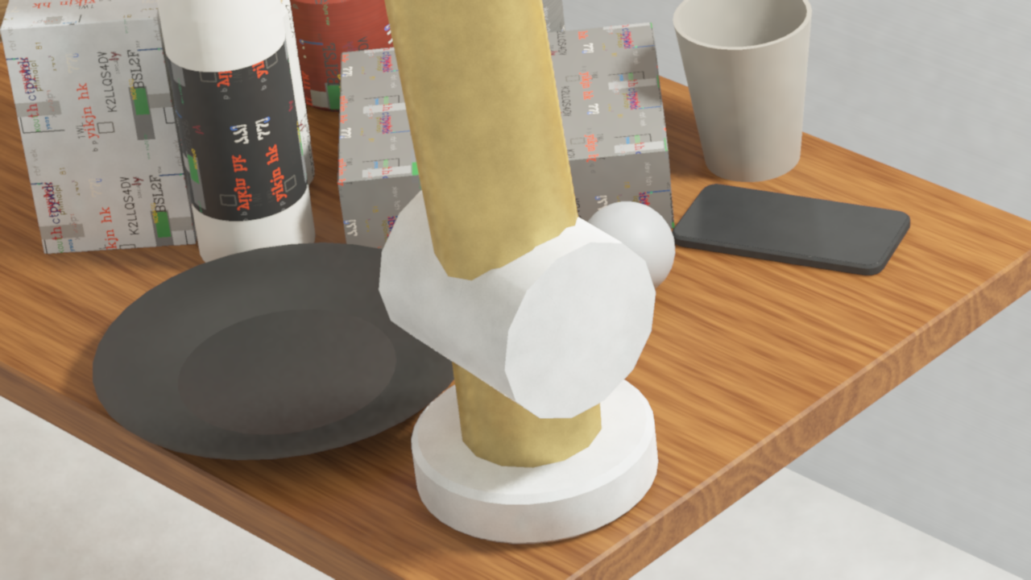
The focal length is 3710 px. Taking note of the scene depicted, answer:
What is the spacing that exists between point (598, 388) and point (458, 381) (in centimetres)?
8.4

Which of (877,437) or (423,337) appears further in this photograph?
(877,437)

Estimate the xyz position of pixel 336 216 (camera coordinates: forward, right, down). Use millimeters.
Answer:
(2435, -117, -48)

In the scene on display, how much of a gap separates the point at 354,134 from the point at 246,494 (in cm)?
31.6

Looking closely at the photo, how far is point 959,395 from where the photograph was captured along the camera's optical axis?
9.807 feet

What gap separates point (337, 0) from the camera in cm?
249.6

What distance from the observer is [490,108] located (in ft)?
6.510

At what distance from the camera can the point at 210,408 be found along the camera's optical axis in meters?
2.256

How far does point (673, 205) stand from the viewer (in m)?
2.406

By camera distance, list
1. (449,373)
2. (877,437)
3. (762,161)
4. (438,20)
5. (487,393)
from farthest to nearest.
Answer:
(877,437) → (762,161) → (449,373) → (487,393) → (438,20)

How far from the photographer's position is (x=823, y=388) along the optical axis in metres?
2.217

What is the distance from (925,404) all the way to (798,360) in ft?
2.625

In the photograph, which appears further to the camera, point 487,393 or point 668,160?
point 668,160

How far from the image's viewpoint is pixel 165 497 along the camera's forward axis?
10.668ft

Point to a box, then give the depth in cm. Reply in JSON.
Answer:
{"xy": [98, 124], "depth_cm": 237.5}

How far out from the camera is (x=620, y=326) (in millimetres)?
2081

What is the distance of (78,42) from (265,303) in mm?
202

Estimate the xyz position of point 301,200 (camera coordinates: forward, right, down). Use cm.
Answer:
(238.2, -13.7, -5.8)

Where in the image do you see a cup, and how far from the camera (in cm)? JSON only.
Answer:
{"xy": [746, 82], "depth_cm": 236.8}
